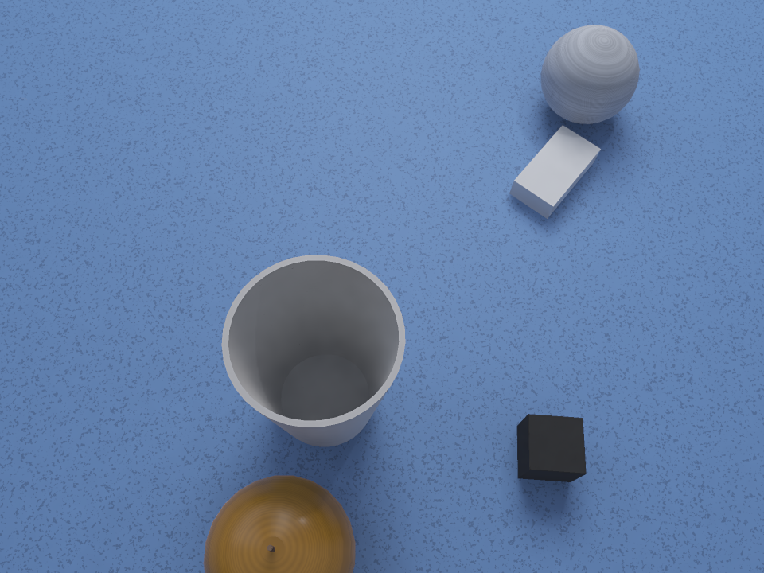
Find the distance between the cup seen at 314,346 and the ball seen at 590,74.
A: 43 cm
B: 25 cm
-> B: 25 cm
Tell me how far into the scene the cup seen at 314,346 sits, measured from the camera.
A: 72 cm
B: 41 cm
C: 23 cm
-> B: 41 cm
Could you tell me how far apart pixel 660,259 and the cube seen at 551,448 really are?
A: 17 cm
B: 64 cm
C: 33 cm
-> A: 17 cm
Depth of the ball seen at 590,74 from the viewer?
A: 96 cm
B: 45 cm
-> B: 45 cm
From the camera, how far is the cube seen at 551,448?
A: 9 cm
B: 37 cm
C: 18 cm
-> B: 37 cm
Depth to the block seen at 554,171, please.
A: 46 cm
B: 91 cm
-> A: 46 cm
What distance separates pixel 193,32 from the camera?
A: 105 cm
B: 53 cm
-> B: 53 cm
